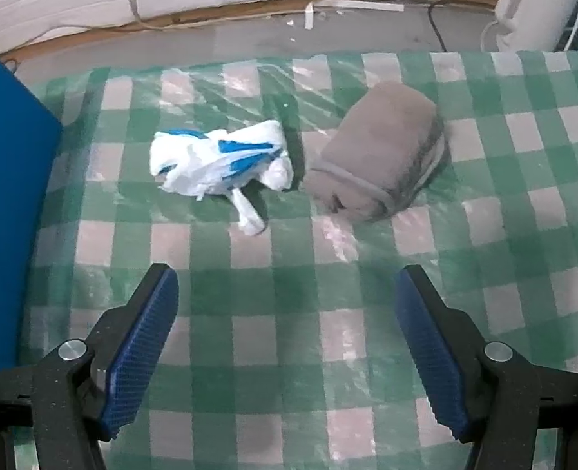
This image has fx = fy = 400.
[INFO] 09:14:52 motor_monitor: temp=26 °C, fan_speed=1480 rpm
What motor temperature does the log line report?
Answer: The log reports a motor temperature of 26 °C.
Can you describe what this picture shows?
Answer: Two black gripper fingers reach over a green and white checked cloth holding a crumpled white and blue plastic bag and a folded grey-brown cloth, with a blue object at the left edge.
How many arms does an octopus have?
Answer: An octopus has eight arms.
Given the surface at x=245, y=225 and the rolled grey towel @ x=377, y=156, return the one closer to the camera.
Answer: the rolled grey towel @ x=377, y=156
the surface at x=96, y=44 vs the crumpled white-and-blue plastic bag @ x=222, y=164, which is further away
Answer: the surface at x=96, y=44
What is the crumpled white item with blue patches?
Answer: It looks like a knotted or scrunched-up plastic bag.
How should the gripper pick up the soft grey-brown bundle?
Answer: Close the fingers gently around its narrower sides and lift slowly so that it stays folded.
